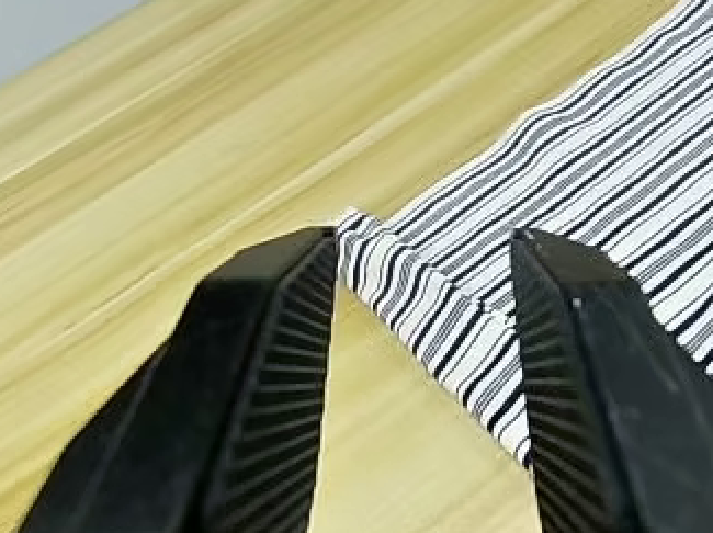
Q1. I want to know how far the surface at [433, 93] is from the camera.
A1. Roughly 42.3cm.

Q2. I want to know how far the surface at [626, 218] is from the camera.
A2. Roughly 28.4cm.

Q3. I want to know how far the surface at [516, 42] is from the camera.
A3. Roughly 41.7cm.

